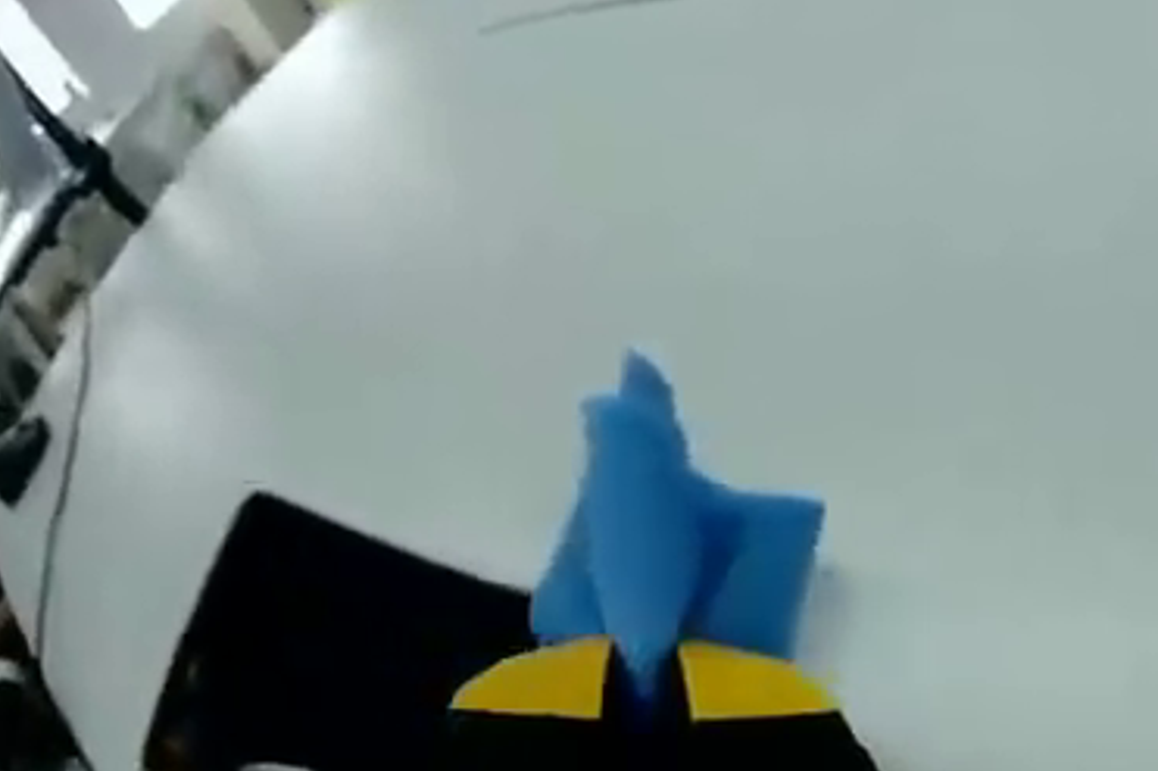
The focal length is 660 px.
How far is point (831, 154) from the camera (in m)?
0.254
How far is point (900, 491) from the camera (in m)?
0.168
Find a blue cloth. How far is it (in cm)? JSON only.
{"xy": [672, 554], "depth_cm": 11.0}
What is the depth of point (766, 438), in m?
0.194
